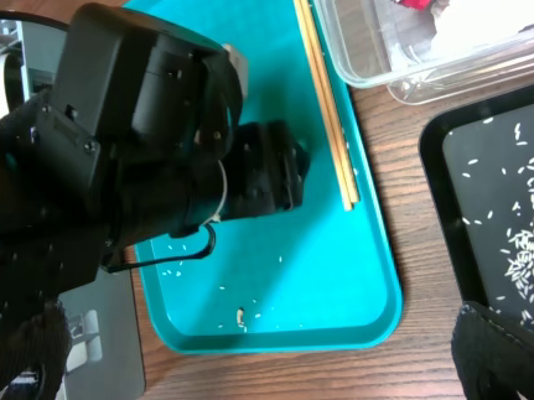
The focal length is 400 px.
I need to move sideways to line up with the wooden chopstick at (338, 147), and the move is 6.8 cm right.
Depth-wise, along the approach, the wooden chopstick at (338, 147) lies in front of the fingers by 26.2 cm.
